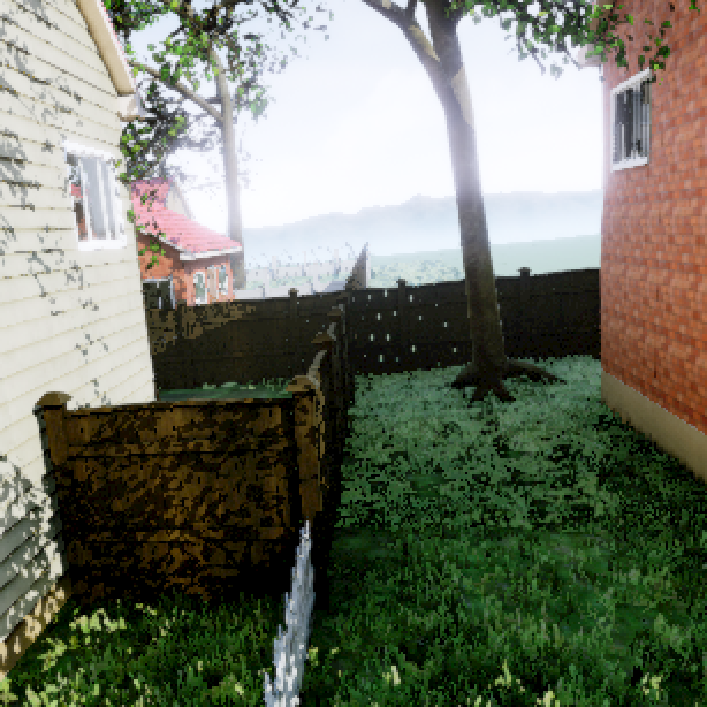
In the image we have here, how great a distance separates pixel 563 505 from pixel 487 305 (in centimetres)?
699

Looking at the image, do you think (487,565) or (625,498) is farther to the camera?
(625,498)

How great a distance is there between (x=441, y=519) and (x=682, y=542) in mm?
2785

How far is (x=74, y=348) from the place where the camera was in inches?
355

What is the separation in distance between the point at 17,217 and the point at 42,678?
16.1ft

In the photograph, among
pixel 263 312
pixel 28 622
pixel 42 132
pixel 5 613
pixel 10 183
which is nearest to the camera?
pixel 5 613

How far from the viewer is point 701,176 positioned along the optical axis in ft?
36.1

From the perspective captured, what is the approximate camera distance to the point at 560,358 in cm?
2069

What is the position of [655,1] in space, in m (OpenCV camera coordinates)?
(4.25, -5.11, 12.46)

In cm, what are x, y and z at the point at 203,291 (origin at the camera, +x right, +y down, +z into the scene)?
(-679, -267, 3225)

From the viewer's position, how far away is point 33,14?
28.3 ft

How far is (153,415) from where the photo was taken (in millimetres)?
7714

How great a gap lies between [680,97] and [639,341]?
3900 millimetres

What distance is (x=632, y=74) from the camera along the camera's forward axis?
44.5 ft

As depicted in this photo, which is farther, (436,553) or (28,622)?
(436,553)

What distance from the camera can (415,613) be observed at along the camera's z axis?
764cm

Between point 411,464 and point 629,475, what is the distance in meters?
3.25

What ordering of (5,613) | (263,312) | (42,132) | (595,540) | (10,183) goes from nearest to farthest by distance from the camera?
(5,613), (10,183), (42,132), (595,540), (263,312)

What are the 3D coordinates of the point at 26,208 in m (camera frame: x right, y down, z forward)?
(-3.74, -1.64, 8.00)

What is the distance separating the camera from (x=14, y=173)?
7.77 metres

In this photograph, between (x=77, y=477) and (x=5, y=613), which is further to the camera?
(x=77, y=477)

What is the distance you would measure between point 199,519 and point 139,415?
1333mm

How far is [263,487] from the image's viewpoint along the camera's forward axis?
7.81 metres
